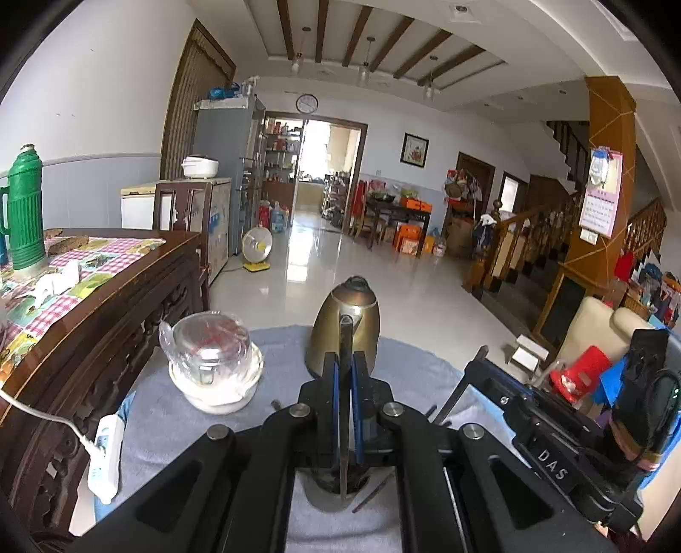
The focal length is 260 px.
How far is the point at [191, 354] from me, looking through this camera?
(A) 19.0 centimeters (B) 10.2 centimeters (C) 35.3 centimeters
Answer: C
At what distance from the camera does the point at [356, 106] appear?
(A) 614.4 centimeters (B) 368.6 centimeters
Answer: B
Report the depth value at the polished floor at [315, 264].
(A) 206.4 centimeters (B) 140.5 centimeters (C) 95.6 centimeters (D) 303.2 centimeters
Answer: D
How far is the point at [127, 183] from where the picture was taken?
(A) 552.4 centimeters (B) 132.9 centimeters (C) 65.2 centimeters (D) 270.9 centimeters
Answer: B
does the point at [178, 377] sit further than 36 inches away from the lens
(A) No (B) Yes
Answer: A
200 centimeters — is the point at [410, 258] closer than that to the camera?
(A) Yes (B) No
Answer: B
